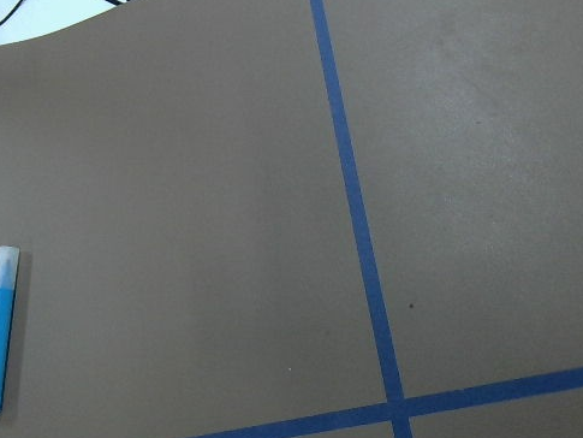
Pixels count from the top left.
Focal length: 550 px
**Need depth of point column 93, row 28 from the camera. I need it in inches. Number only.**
20.8

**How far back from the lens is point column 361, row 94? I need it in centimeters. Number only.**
40.7

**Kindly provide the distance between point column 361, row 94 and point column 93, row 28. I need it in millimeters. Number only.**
285

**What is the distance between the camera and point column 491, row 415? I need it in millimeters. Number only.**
305

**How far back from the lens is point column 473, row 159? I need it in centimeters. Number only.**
36.2

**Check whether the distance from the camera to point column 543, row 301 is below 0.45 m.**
yes

